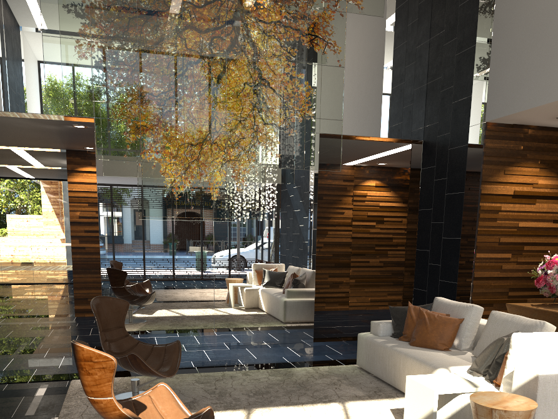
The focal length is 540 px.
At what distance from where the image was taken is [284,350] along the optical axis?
683 cm

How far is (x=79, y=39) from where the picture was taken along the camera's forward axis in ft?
19.2

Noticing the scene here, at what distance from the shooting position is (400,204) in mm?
11019

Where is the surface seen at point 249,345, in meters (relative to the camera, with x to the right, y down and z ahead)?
(-0.40, 1.81, 7.11)

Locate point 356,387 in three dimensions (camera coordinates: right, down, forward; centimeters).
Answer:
(78, 174, 513)

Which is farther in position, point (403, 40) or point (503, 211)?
point (403, 40)

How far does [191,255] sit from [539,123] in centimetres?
442

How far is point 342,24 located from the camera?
21.7ft

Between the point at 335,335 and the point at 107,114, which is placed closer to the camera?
the point at 107,114

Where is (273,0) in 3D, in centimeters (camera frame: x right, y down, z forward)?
(-6, -215, 642)

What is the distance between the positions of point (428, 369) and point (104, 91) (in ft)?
13.8

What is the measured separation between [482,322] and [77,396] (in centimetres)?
389

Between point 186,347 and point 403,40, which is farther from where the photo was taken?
point 403,40

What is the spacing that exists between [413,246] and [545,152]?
2061mm

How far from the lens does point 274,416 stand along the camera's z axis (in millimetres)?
4222

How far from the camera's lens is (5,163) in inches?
452

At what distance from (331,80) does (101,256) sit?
3416 mm

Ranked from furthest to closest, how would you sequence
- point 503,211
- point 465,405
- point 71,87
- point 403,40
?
point 403,40 > point 503,211 > point 71,87 > point 465,405

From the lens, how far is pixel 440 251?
7237mm

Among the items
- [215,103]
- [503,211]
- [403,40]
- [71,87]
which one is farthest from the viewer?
[403,40]

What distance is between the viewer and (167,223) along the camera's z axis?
6.91 m

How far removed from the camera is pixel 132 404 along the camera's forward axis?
3.20 metres

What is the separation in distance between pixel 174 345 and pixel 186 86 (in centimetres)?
281
